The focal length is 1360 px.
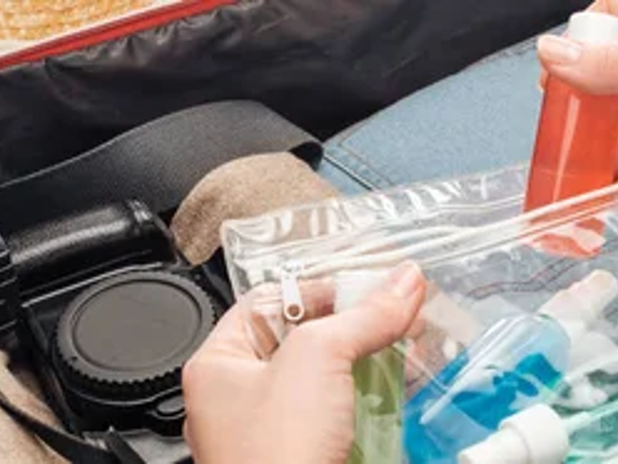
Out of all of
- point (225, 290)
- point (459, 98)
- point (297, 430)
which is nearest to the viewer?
point (297, 430)

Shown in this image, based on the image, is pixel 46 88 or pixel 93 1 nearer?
pixel 46 88

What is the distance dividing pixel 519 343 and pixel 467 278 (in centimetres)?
4

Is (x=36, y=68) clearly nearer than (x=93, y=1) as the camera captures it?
Yes

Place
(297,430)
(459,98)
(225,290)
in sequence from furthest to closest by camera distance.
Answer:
(459,98)
(225,290)
(297,430)

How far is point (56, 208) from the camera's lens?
0.69 metres

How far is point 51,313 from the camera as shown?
2.10ft

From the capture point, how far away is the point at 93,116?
0.69 meters

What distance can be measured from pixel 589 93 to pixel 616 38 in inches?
0.9

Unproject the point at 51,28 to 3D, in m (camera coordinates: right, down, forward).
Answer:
(-0.17, -0.13, 0.91)

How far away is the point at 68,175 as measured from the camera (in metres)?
0.69

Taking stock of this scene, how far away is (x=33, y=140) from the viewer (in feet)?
2.24

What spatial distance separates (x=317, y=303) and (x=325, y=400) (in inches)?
2.1

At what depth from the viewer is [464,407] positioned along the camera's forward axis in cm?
45

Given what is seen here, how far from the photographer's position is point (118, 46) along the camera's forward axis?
68 cm

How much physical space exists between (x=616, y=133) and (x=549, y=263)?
6 cm

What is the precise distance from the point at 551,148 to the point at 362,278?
0.09 metres

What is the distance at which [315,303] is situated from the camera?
0.47 meters

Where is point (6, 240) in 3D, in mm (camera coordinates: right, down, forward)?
(-145, 4, 668)

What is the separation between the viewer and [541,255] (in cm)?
50

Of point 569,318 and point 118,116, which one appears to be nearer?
point 569,318

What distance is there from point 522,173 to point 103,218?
21 cm

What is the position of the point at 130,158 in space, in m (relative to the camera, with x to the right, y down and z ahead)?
(-0.09, -0.04, 0.68)
